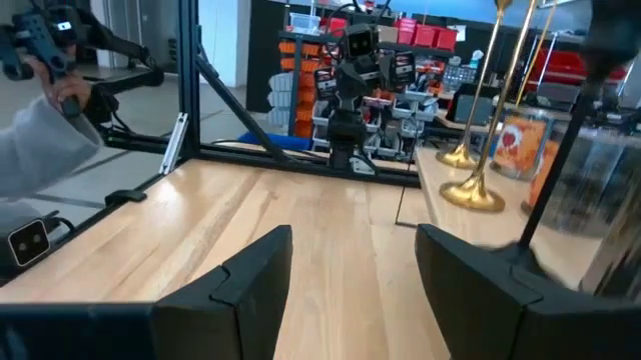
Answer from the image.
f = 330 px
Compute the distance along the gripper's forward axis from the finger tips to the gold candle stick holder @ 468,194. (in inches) 8.4 in from the fingertips.
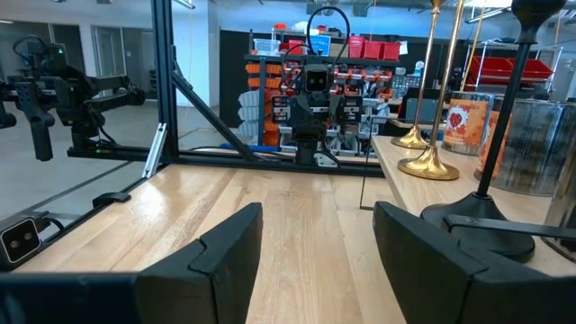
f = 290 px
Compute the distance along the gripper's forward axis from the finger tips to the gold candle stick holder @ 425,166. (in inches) 8.3 in from the fingertips.
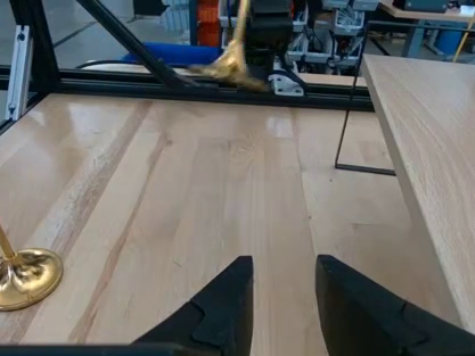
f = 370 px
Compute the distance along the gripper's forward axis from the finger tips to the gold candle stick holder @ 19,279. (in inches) 6.6 in from the fingertips.
